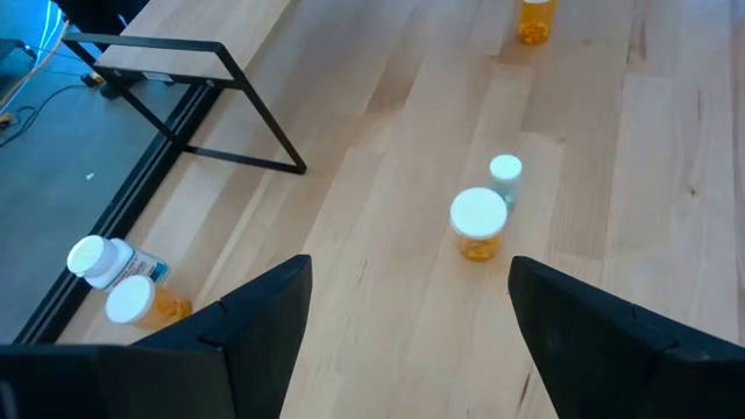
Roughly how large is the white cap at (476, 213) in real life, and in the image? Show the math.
Physical size ≈ 4.4 cm
Endpoints: (451, 213), (506, 213)
Size in the image = 506 − 451 = 55 px
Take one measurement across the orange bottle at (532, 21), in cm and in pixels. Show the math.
Physical size ≈ 3.7 cm
Endpoints: (521, 20), (552, 23)
Size in the image = √((552 − 521)² + (23 − 20)²) = 31 px
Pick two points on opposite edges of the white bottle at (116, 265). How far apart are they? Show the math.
Physical size ≈ 4.8 cm
Endpoints: (105, 290), (127, 245)
Size in the image = √((127 − 105)² + (290 − 245)²) = 50 px
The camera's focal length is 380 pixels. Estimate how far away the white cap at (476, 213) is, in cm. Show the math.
Depth = focal length × physical size ÷ size in the image = 380 × 4.4 ÷ 55 = 30.4 cm
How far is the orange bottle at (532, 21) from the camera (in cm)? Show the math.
Depth = focal length × physical size ÷ size in the image = 380 × 3.7 ÷ 31 = 45.4 cm
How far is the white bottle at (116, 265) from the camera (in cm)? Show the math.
Depth = focal length × physical size ÷ size in the image = 380 × 4.8 ÷ 50 = 36.5 cm
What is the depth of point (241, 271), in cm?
41.1
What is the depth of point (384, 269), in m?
0.374
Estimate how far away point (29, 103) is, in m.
2.351
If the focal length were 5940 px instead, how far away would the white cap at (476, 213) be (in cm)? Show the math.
Depth = focal length × physical size ÷ size in the image = 5940 × 4.4 ÷ 55 = 475.2 cm
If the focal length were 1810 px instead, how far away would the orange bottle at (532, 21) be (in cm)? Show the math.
Depth = focal length × physical size ÷ size in the image = 1810 × 3.7 ÷ 31 = 216.0 cm
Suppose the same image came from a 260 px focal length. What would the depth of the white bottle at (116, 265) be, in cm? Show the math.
Depth = focal length × physical size ÷ size in the image = 260 × 4.8 ÷ 50 = 25.0 cm
